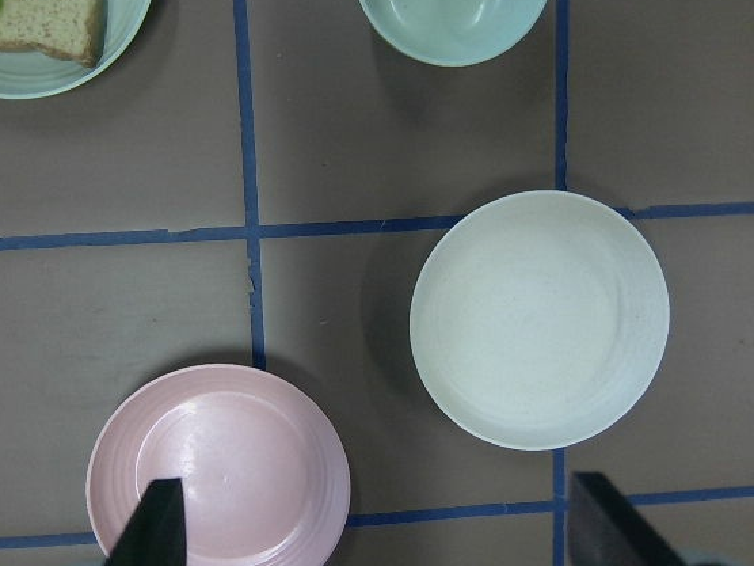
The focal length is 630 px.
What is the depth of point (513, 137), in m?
0.492
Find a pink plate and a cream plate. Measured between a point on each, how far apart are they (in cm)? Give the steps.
Pink plate: at (219, 471), depth ≈ 51.1 cm
Cream plate: at (539, 319), depth ≈ 50.5 cm
Difference across the image ≈ 28.7 cm
Depth difference = 51.1 - 50.5 = 0.6 cm
Total distance = √(difference across the image² + depth difference²) = √(28.7² + 0.6²) = 28.7 cm
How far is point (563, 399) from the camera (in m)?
0.511
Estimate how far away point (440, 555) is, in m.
0.530
